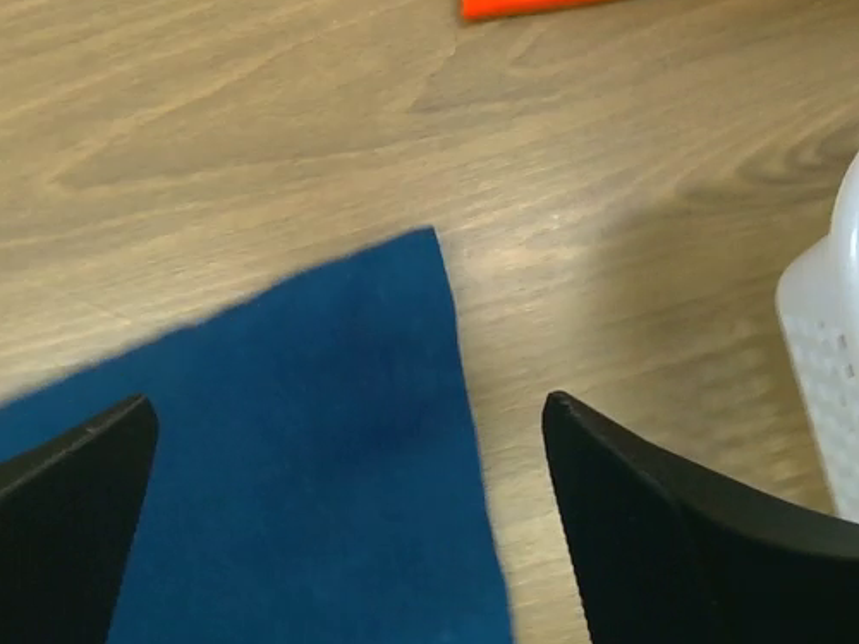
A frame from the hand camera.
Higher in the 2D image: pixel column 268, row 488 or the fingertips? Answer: In the 2D image, the fingertips appear higher than pixel column 268, row 488.
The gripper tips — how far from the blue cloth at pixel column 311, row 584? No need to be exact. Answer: That's about 13 cm.
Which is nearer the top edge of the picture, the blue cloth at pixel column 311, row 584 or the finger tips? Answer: The finger tips are nearer the top of the picture than the blue cloth at pixel column 311, row 584.
